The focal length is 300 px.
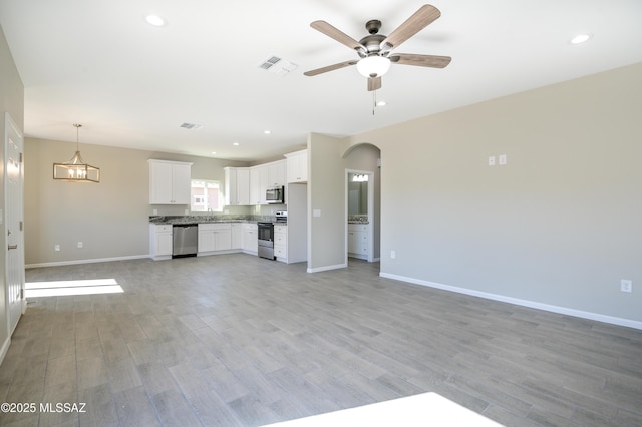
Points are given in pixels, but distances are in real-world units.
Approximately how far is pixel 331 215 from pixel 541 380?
4.34 m

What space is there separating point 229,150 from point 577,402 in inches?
295

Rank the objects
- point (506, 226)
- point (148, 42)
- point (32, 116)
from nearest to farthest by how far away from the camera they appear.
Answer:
point (148, 42)
point (506, 226)
point (32, 116)

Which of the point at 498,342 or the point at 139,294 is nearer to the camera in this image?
the point at 498,342

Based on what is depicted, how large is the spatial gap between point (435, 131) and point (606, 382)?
3545mm

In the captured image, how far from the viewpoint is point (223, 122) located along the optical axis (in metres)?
5.11

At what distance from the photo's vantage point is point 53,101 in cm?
407

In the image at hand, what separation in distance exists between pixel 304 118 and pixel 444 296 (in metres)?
3.48

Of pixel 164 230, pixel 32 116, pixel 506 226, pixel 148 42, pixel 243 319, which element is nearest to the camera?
pixel 148 42

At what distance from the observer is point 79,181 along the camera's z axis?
6.58 m

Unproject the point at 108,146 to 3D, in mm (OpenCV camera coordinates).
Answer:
(-4953, -1557, 6895)

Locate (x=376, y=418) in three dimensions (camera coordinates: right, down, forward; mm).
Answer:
(329, 1211, 1744)

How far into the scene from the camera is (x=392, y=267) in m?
5.26

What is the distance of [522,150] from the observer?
3764 mm

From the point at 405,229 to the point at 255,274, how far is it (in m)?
2.89

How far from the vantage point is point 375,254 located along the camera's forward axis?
706cm

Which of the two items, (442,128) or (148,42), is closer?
(148,42)

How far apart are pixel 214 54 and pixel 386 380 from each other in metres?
3.21

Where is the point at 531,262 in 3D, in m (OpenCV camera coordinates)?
(2.64, 0.61, 3.71)

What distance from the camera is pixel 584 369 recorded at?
2.29 meters

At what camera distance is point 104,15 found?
2.25 meters

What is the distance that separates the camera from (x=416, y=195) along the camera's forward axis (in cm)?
492
